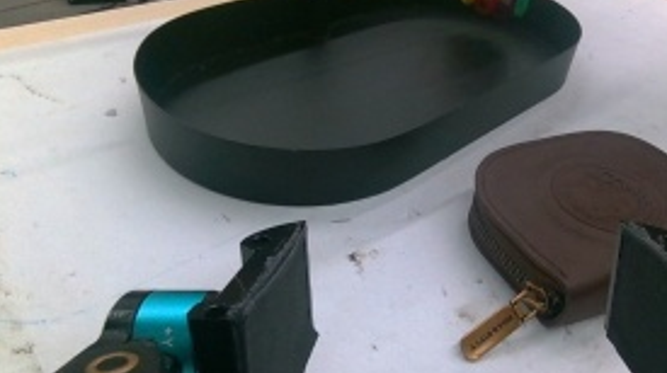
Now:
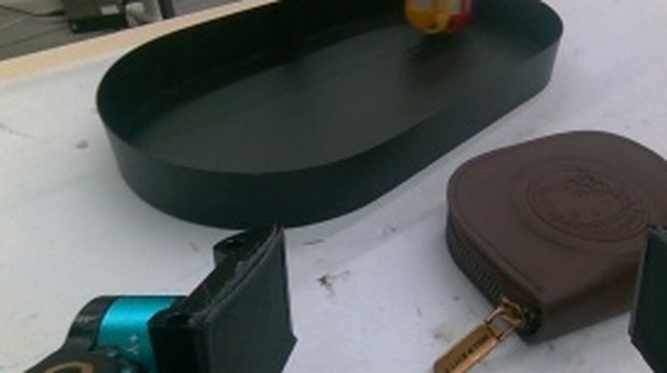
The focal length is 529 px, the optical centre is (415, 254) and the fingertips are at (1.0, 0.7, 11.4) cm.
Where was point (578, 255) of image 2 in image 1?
[601, 246]
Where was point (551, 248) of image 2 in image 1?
[574, 238]
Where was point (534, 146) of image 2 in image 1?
[555, 142]
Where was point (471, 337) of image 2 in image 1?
[496, 317]
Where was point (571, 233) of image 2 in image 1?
[594, 226]
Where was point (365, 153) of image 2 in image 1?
[397, 138]
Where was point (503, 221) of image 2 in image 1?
[529, 211]
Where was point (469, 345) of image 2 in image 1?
[494, 324]
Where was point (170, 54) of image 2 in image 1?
[201, 29]
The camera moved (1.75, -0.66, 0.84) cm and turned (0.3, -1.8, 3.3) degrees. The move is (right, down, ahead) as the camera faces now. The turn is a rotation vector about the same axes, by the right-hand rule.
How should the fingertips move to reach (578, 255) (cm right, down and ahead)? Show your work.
Match in image 1: (601, 246)
Lens distortion: small
Without the rotation = (601, 246) rotated by (-0.3, 1.8, -3.3) degrees = (619, 237)
Shift in x = 619 - 578 = 41 px
Pixels from centre = 619 - 415 = 204 px
Depth = (focal length * move right - pixels from centre * move ahead) / shift = (529 * 1.75 - 204 * 0.84) / 41 = (925.75 - 171.36) / 41 = 754.39 / 41 = 18.4 cm
Right of the camera = (x - centre x) * depth / focal length = (578 - 415) * 18.4 / 529 = 5.7 cm
Down from the camera = (y - centre y) * depth / focal length = (255 - 254) * 18.4 / 529 = 0.0 cm
Offset = (right, down, depth) - fingertips = (5.7, 0.0, 18.4) - (1.0, 0.7, 11.4) = (4.7, -0.7, 7.0) cm
Between the fingers? no
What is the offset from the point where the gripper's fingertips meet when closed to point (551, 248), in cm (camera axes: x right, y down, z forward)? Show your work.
Match in image 1: (574, 238)
Lens distortion: small
Without the rotation = (574, 238) rotated by (-0.3, 1.8, -3.3) degrees = (591, 231)
Shift in x = 591 - 551 = 40 px
Pixels from centre = 591 - 415 = 176 px
Depth = (focal length * move right - pixels from centre * move ahead) / shift = (529 * 1.75 - 176 * 0.84) / 40 = (925.75 - 147.84) / 40 = 777.91 / 40 = 19.4 cm
Right of the camera = (x - centre x) * depth / focal length = (551 - 415) * 19.4 / 529 = 5.0 cm
Down from the camera = (y - centre y) * depth / focal length = (248 - 254) * 19.4 / 529 = -0.2 cm
Offset = (right, down, depth) - fingertips = (5.0, -0.2, 19.4) - (1.0, 0.7, 11.4) = (4.0, -0.9, 8.0) cm
Between the fingers? no
